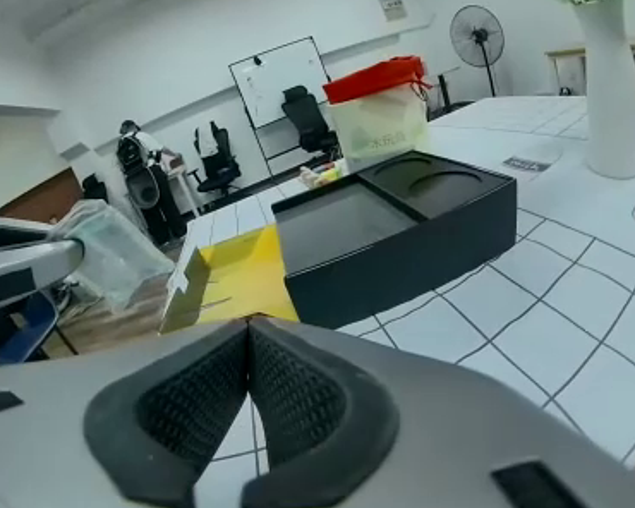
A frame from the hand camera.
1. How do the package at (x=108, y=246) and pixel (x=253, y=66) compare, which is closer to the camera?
The package at (x=108, y=246).
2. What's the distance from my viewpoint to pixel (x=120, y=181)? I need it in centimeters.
270 cm.
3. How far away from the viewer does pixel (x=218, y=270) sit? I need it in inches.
17 in.
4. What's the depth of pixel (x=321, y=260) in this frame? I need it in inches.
9 in.
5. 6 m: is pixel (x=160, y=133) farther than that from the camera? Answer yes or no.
No.
